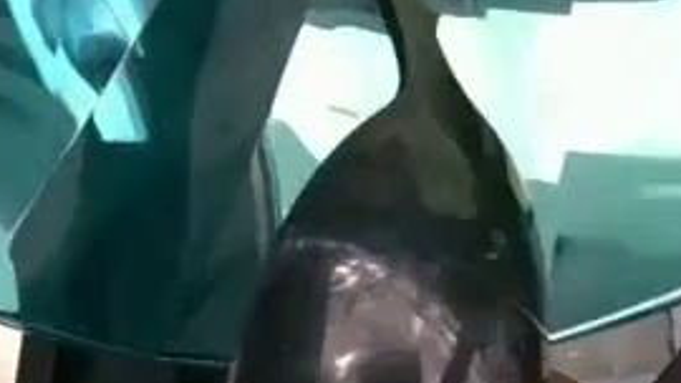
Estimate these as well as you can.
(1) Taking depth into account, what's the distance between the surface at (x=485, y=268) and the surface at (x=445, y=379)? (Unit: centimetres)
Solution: 1.3
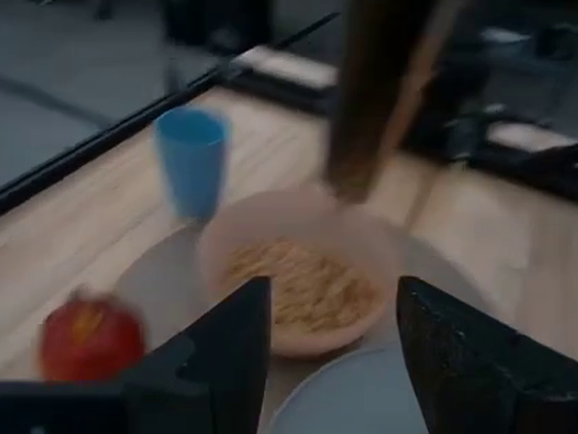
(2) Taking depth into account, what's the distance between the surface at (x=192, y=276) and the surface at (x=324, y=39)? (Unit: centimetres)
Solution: 318.4
